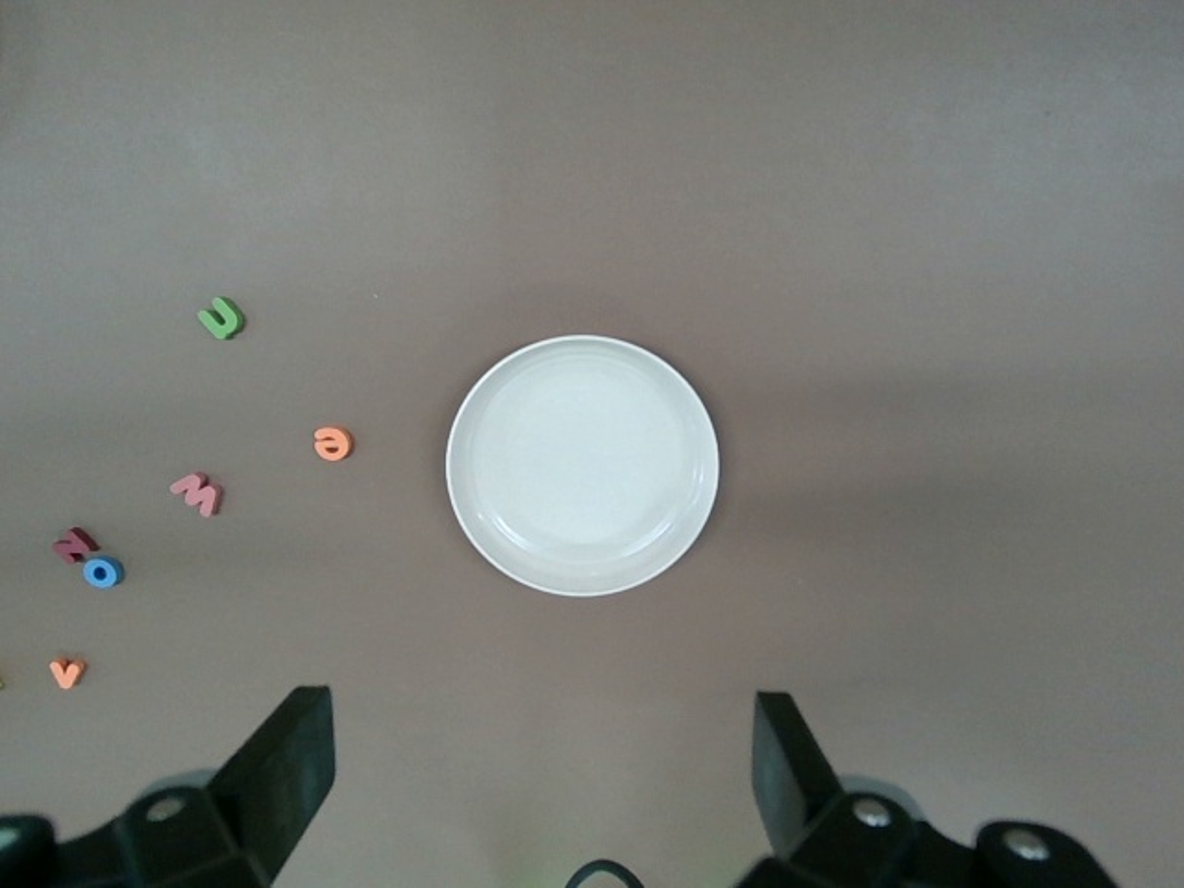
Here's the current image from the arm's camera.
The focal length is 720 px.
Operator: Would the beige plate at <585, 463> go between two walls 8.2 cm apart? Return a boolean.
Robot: false
